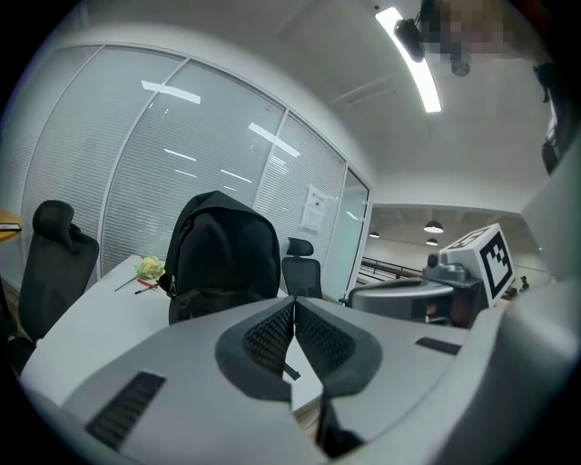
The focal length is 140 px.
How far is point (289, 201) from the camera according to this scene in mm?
1281

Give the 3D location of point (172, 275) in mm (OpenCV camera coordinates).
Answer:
(-271, 101, 246)

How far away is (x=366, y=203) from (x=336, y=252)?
116.9cm

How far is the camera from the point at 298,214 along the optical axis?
1.369 meters

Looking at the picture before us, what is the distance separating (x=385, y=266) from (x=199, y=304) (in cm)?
478.2

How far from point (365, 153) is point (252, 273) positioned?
104.61 inches

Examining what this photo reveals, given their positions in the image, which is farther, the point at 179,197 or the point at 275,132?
the point at 275,132

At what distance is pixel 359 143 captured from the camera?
192.6 centimetres

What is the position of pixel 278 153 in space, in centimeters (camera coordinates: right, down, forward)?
(-12.3, -70.3, 114.0)

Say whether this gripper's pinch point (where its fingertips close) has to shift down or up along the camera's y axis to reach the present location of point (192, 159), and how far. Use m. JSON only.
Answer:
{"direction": "up", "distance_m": 0.547}

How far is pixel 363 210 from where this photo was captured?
232.8cm

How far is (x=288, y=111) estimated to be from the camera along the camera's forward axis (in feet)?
3.653

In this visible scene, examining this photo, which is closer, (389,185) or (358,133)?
(358,133)

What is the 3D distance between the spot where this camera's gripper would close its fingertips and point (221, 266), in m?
0.256

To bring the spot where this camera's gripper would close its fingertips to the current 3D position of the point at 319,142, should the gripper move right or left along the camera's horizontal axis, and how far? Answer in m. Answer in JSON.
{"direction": "right", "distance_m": 0.311}

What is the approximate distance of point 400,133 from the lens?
1666 mm

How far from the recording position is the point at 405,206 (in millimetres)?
1977

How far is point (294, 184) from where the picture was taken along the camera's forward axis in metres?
1.291

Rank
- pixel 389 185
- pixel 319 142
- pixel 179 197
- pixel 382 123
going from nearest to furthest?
pixel 179 197, pixel 319 142, pixel 382 123, pixel 389 185

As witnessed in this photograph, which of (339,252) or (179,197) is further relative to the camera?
(339,252)

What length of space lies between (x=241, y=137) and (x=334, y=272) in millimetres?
2093

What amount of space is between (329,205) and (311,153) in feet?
2.098

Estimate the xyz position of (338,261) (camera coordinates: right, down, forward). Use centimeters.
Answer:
(72.3, 46.4, 205.0)

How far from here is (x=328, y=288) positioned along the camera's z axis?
6.731 feet

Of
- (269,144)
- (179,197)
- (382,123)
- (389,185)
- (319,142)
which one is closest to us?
(179,197)

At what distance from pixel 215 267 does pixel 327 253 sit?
5.146 ft

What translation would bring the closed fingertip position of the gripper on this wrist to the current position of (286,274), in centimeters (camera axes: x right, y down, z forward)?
(-5.1, 29.3, 95.4)
